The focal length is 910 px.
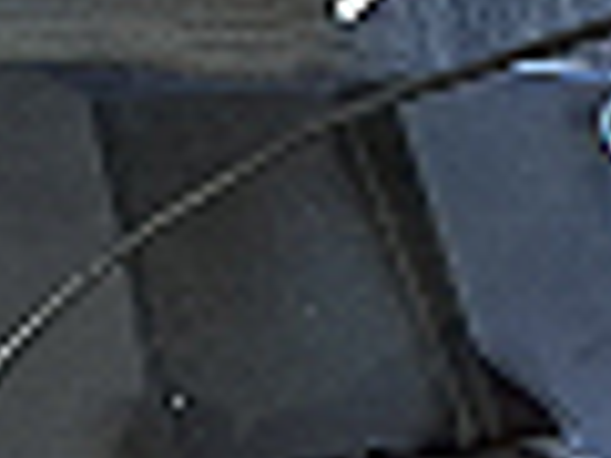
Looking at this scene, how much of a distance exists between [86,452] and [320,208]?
0.224 metres

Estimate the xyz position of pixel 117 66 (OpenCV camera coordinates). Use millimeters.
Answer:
(-165, -142, 798)

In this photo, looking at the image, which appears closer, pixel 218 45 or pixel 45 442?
pixel 45 442

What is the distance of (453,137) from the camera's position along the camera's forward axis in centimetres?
58.8

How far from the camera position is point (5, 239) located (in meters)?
0.441

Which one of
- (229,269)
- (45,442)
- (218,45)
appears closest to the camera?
(45,442)

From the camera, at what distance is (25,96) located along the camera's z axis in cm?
48.0

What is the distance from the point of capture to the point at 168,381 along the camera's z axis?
472 mm

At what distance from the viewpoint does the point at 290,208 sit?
56.1 centimetres

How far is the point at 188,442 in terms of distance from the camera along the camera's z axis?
458 millimetres

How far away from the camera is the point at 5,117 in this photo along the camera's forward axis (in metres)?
0.470

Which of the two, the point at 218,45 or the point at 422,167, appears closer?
the point at 422,167

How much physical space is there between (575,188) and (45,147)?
342 mm

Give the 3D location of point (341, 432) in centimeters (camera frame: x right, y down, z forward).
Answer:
(1.9, 11.1, 49.5)

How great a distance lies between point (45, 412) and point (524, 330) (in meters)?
0.283

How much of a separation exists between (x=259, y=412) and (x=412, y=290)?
5.23 inches

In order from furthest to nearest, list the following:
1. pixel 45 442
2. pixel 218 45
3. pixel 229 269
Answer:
pixel 218 45 > pixel 229 269 > pixel 45 442

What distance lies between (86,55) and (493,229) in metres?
0.403

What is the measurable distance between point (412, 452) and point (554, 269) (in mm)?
153

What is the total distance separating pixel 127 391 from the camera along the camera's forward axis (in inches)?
17.06

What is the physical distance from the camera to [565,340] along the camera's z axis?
55.6cm

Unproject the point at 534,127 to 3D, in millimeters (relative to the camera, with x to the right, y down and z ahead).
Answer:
(151, -67, 620)
